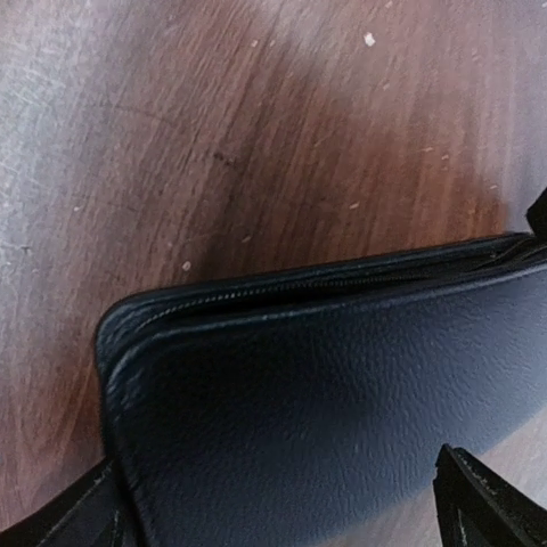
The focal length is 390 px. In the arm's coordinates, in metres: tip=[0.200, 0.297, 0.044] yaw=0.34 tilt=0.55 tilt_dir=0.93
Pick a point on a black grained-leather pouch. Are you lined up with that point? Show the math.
Black grained-leather pouch: at (279, 405)
Spot straight below the gripper: (260, 447)
Offset right in the picture ≈ 0.007 m
Offset up in the picture ≈ 0.013 m
Picture right, in the arm's axes = (cos(yaw), sin(yaw)) = (cos(0.34), sin(0.34)) = (0.943, 0.333)
Picture up, in the arm's axes = (-sin(yaw), cos(yaw)) = (-0.333, 0.943)
Move = offset right × picture right + offset up × picture up = 0.007 × (0.943, 0.333) + 0.013 × (-0.333, 0.943) = (0.002, 0.015) m
New position = tip + move = (0.200, 0.297) + (0.002, 0.015) = (0.202, 0.312) m
Length of the move = √(0.002² + 0.015²) = 0.015 m
Lined up (within 0.02 m)? 0.015 < 0.02, so yes
